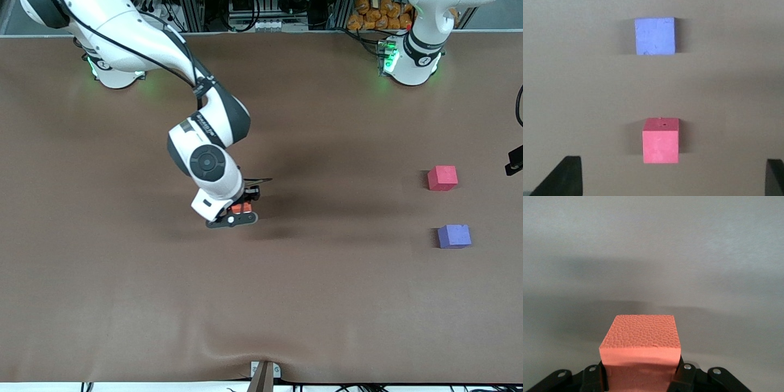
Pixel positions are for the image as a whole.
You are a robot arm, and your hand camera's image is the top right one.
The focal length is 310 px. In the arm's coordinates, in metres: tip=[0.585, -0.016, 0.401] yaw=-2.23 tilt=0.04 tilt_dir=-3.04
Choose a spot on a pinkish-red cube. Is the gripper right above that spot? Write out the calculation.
Pinkish-red cube: at (661, 140)
Going straight down, the gripper lands at: (681, 66)
Gap right in the picture ≈ -0.037 m
Gap up in the picture ≈ -0.119 m
Picture right, in the arm's axes = (cos(yaw), sin(yaw)) = (cos(-2.23), sin(-2.23)) = (-0.612, -0.790)
Picture up, in the arm's axes = (-sin(yaw), cos(yaw)) = (0.790, -0.612)
Move = gap right * picture right + gap up * picture up = -0.037 * (-0.612, -0.790) + (-0.119) * (0.790, -0.612) = (-0.071, 0.102) m
Target = tip + move = (0.585, -0.016) + (-0.071, 0.102) = (0.514, 0.086) m
Distance to move = sqrt((-0.071)^2 + 0.102^2) = 0.124 m
Lined up (within 0.02 m)? 0.124 >= 0.02, so no
